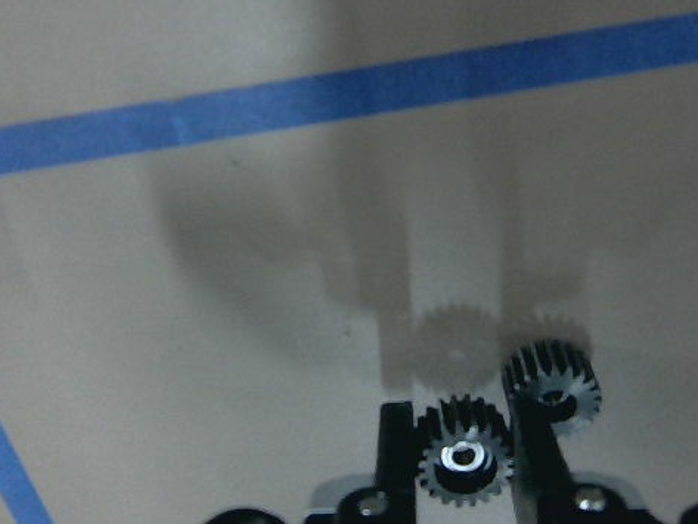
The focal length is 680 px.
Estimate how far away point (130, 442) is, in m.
0.173
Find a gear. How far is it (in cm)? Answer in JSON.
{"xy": [465, 465], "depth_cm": 15.4}
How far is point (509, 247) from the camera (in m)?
0.152
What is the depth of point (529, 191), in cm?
14.7
